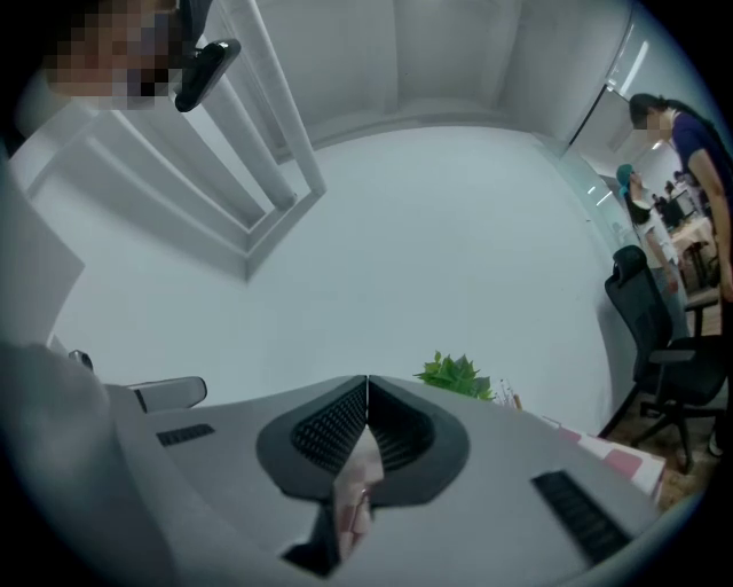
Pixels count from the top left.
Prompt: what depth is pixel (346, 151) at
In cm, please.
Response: 96.4 centimetres

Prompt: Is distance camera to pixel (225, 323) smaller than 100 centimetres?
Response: yes

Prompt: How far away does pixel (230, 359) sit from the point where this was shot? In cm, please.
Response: 60.8 centimetres

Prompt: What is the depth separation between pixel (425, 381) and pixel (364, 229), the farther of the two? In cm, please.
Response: 26.5 centimetres

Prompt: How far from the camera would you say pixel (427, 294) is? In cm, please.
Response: 65.1 centimetres

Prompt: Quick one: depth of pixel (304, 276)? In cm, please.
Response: 73.5 centimetres

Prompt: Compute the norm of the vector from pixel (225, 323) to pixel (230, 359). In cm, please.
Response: 16.3 centimetres

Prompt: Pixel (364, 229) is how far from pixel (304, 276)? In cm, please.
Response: 34.5 centimetres

